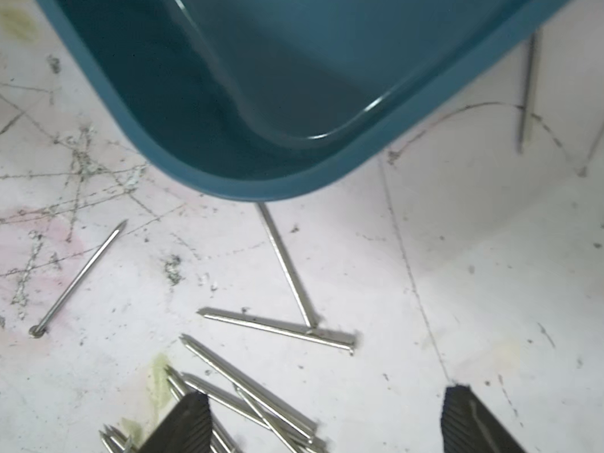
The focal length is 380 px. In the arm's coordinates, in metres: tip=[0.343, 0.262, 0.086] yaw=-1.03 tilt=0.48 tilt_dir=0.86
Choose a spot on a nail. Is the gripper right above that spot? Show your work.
Nail: at (36, 331)
Spot straight below the gripper: (351, 314)
Error right in the image ~ -0.157 m
Error up in the image ~ -0.017 m
Image right, in the arm's axes = (cos(yaw), sin(yaw)) = (cos(-1.03), sin(-1.03)) = (0.515, -0.857)
Image up, in the arm's axes = (-sin(yaw), cos(yaw)) = (0.857, 0.515)
Move = error right * image right + error up * image up = -0.157 * (0.515, -0.857) + (-0.017) * (0.857, 0.515) = (-0.095, 0.126) m
Target = tip + move = (0.343, 0.262) + (-0.095, 0.126) = (0.248, 0.388) m
Distance to move = sqrt((-0.095)**2 + 0.126**2) = 0.158 m
Lined up (within 0.02 m)? 0.158 >= 0.02, so no
